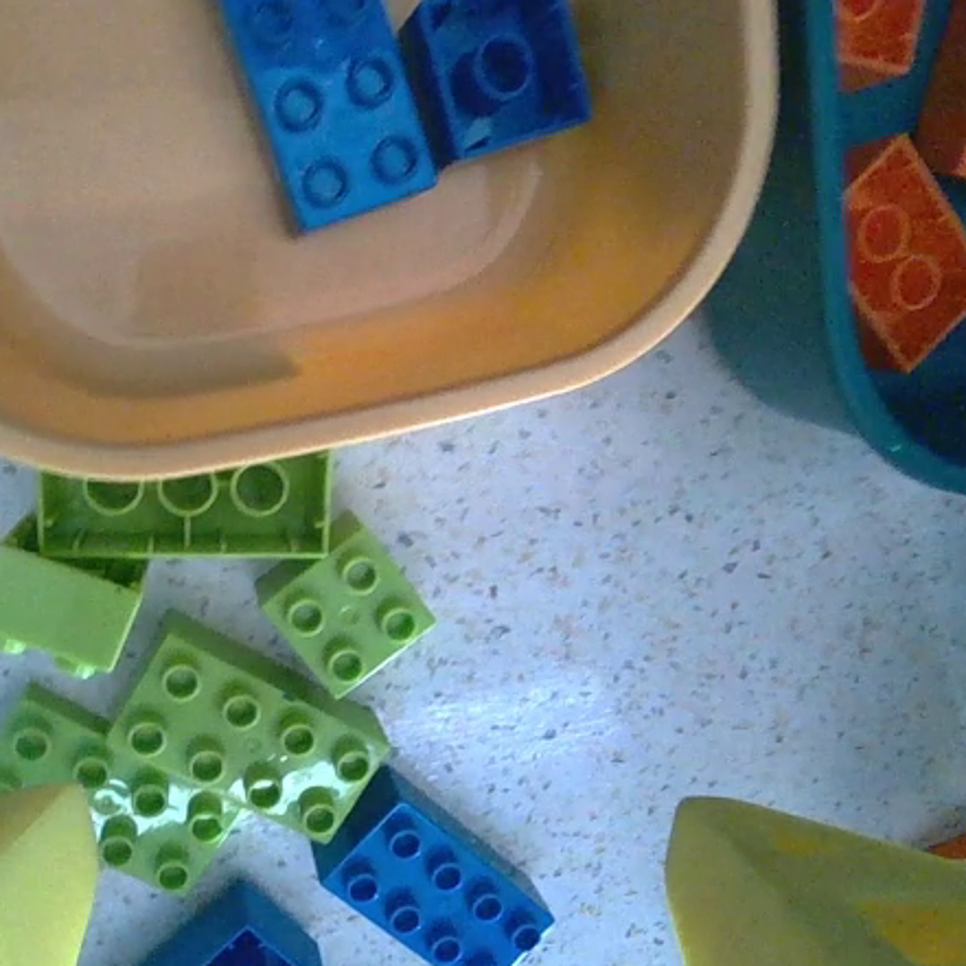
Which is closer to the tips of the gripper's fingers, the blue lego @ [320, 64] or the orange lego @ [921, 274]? The blue lego.
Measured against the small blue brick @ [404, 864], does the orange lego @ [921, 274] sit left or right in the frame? Right.
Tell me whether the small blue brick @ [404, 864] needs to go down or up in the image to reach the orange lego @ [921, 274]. Up.
